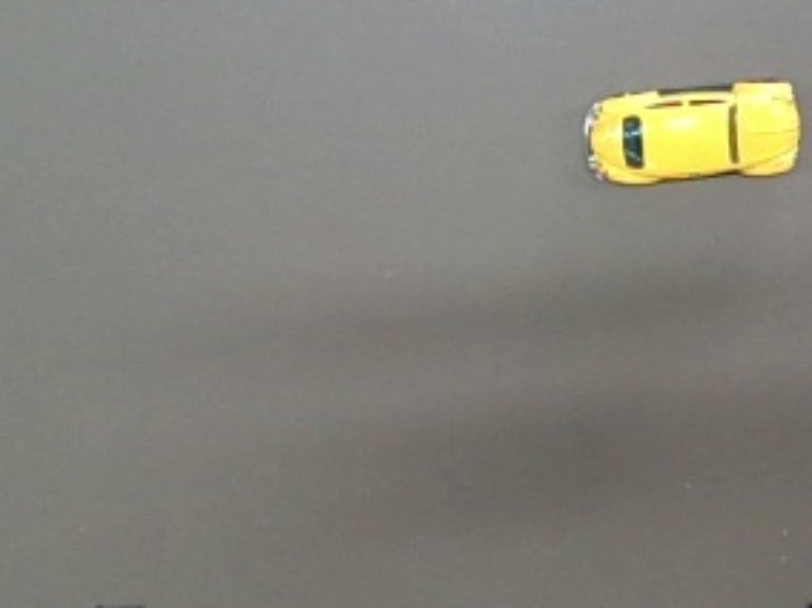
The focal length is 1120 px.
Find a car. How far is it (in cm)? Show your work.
Position in the image: (687, 133)
Opposite edges: (586, 140), (798, 126)
Size in pixels = √((798 − 586)² + (140 − 126)²) = 212 px
True size ≈ 10.7 cm
Depth = focal length × true size ÷ size in pixels = 1120 × 10.7 ÷ 212 = 56.5 cm
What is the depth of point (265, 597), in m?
0.63
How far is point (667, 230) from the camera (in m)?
0.59
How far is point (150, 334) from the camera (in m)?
0.60
